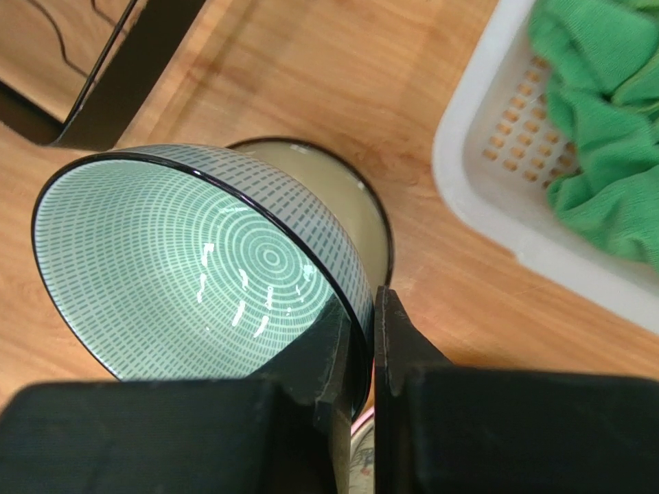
The camera depth at the bowl at 196,267 is 172 mm.
The distance from the camera to the spot at pixel 535,101 comes out to 282 mm.
The camera depth at the spot at pixel 424,104 is 292 mm.
The z-distance from the camera to the spot at pixel 572,24 is 220 mm.
The distance between the lens and the spot at pixel 274,219 is 104 mm.
The spot at pixel 563,55 lies at a distance from the bowl at 196,267 of about 223 mm.
